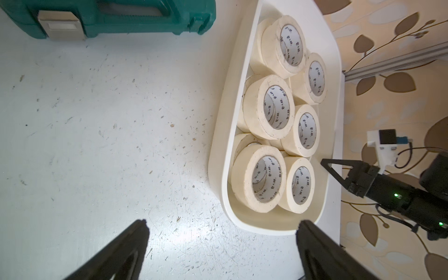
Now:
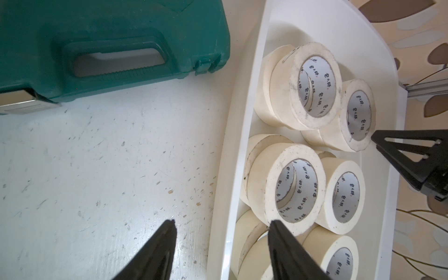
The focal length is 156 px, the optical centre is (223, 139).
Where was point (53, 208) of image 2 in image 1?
[78, 125]
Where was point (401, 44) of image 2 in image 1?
[337, 34]
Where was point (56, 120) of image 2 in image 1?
[79, 53]
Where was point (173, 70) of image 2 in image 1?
[175, 22]
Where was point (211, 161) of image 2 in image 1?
[203, 106]
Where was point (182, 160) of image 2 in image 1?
[180, 101]
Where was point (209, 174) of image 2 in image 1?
[202, 116]
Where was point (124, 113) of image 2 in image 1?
[133, 55]
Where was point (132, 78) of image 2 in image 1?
[145, 22]
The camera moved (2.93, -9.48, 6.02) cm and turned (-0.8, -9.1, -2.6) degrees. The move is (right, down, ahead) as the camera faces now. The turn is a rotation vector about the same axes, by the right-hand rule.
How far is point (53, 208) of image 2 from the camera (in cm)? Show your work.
Match in image 1: (78, 125)
Lens distortion: small
Without the rotation = (78, 125) rotated by (0.8, 9.1, 2.6) degrees = (119, 119)
Shift in y = 119 - 208 = -89 px
Pixels from centre = 119 - 139 = -20 px
Depth = (focal length * move down - pixels from centre * move ahead) / shift = (156 * (-9.48) - (-20) * 6.02) / (-89) = (-1478.88 - (-120.4)) / (-89) = -1358.48 / (-89) = 15.3 cm
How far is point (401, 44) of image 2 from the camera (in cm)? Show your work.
Match in image 1: (337, 34)
Lens distortion: small, but non-square pixels can throw off triangulation
Depth ≈ 38.3 cm
